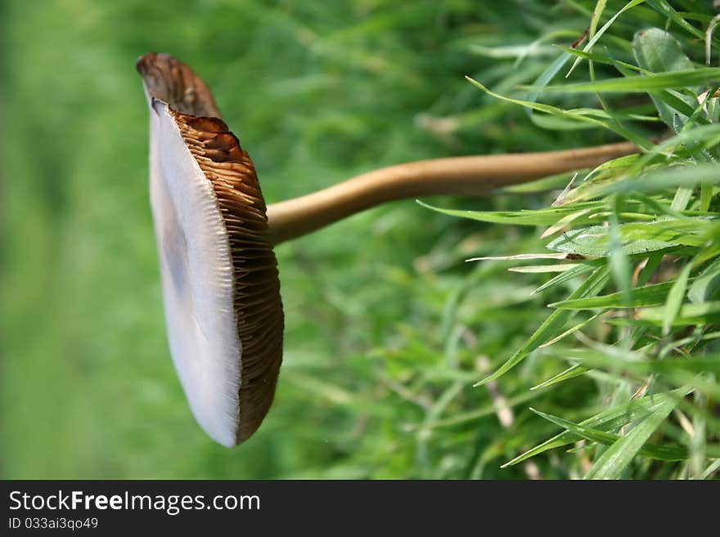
The distance separating the green grass blade at (552, 322) and the curved mushroom stem at (428, 185) is roughly 4.5cm.
The distance separating the spot at (444, 458) and the mushroom at (247, 233) is roughly 12.9cm.
The distance separating the spot at (533, 2) and the narrow grass blade at (630, 444) is roughly 14.3cm.
The distance separating the spot at (475, 458) and the spot at (387, 185) is roughly 8.8cm.
The depth of the curved mushroom stem at (428, 185) is 22.8cm.
From the lens, the green grass blade at (552, 322) is about 19.8cm away.
